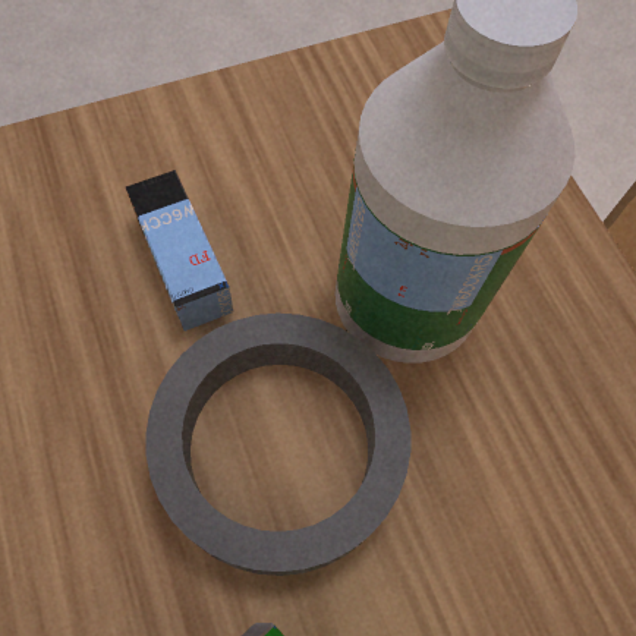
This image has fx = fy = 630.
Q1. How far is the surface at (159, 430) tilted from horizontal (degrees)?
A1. Approximately 0°.

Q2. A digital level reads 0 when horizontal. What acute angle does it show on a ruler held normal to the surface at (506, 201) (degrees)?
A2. Approximately 34°.

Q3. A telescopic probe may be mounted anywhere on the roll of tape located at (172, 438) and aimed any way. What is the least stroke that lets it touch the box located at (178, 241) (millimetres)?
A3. Approximately 15 mm.

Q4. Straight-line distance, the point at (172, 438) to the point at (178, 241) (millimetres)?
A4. Approximately 90 mm.

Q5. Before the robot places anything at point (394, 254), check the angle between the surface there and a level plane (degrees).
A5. Approximately 90°.

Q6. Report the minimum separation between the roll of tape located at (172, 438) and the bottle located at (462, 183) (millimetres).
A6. Approximately 8 mm.

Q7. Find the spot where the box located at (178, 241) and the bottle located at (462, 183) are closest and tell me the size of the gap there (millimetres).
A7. Approximately 48 mm.

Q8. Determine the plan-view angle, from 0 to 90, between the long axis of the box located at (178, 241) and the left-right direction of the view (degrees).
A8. Approximately 65°.

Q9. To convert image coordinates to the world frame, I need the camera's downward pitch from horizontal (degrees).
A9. Approximately 64°.

